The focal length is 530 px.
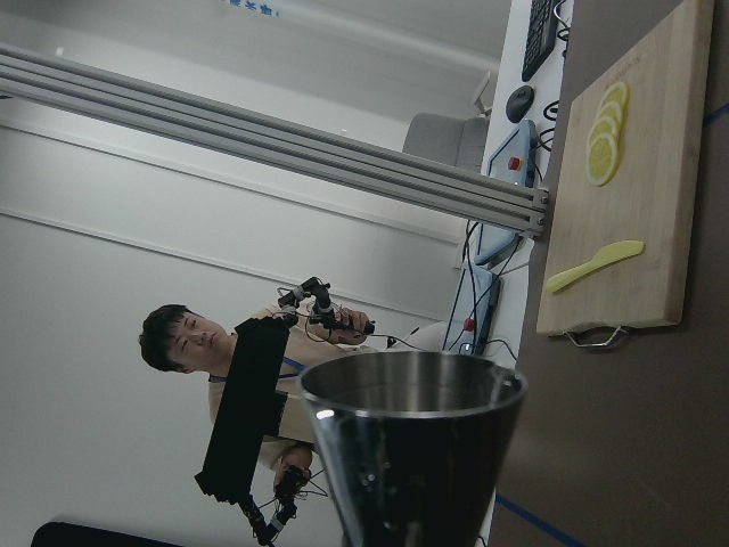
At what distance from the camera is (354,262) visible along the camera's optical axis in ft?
8.987

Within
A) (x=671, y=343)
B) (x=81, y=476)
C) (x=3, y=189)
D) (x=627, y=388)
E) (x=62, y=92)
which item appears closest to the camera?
(x=671, y=343)

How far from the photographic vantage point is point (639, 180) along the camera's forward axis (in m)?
0.527

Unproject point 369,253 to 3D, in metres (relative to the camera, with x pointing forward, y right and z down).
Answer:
(2.759, 0.024, -0.120)

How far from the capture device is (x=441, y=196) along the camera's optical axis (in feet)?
2.440

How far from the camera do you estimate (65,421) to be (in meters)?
2.392

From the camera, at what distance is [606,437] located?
0.508 metres

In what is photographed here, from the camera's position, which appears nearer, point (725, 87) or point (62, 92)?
point (725, 87)

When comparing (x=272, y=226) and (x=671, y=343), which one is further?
(x=272, y=226)

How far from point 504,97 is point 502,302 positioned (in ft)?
2.230

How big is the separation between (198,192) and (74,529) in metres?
1.620

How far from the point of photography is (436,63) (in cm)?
268.9

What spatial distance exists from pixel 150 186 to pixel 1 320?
0.923 meters

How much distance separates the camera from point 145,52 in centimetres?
276.4

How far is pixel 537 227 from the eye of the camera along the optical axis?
2.458 ft

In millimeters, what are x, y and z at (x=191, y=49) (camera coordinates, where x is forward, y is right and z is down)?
(2805, -918, -1203)

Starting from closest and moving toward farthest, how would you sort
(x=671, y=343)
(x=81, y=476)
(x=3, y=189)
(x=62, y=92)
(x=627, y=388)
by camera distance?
1. (x=671, y=343)
2. (x=627, y=388)
3. (x=62, y=92)
4. (x=81, y=476)
5. (x=3, y=189)

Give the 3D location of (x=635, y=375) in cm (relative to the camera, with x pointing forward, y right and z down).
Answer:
(48.9, 24.9, 9.1)

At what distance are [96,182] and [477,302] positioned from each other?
7.206ft

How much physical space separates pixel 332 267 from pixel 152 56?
4.769 feet

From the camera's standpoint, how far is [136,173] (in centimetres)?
264.8

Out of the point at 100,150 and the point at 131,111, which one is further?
the point at 100,150

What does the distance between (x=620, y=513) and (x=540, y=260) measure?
0.356 m
